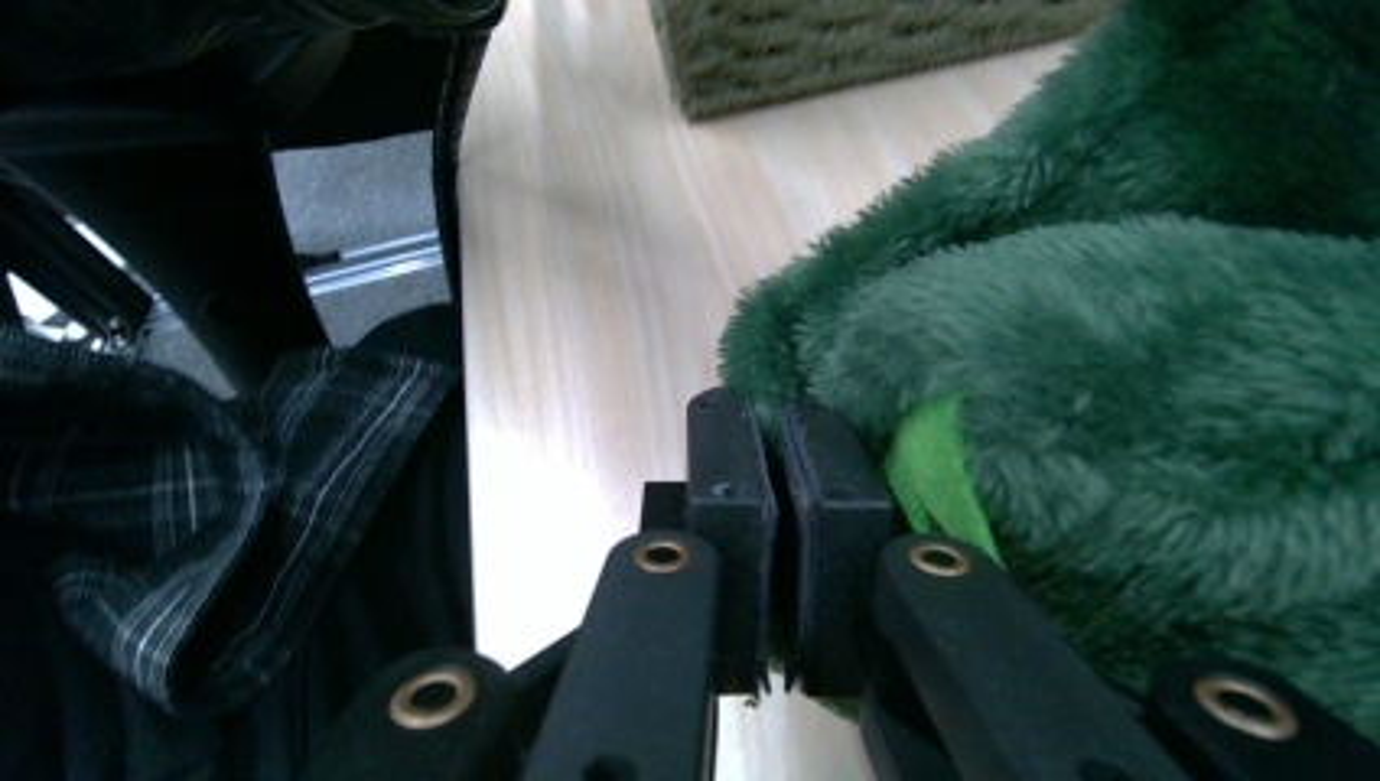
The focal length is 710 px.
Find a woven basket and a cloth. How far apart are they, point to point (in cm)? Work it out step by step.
Woven basket: at (753, 53), depth ≈ 24.3 cm
Cloth: at (200, 496), depth ≈ 24.5 cm
Difference across the image ≈ 24.6 cm
Depth difference = 24.5 − 24.3 = 0.2 cm
Straight-line distance = √(difference across the image² + depth difference²) = √(24.6² + 0.2²) = 24.6 cm
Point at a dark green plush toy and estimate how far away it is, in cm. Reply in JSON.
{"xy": [1147, 187], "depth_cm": 9.5}
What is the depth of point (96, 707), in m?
0.207
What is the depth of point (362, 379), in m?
0.280
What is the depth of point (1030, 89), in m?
0.245
